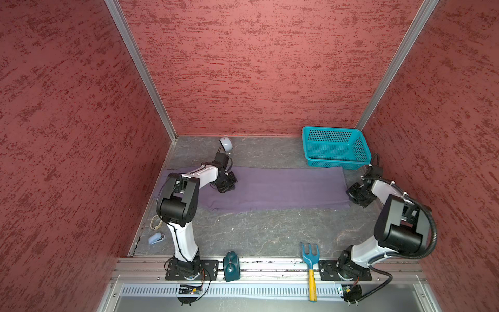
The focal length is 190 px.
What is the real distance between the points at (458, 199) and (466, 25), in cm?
56.9
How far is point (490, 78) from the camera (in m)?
0.55
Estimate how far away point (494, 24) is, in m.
0.54
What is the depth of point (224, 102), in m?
1.06
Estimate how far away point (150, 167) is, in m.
1.01
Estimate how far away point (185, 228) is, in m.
0.56
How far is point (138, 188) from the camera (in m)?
0.91
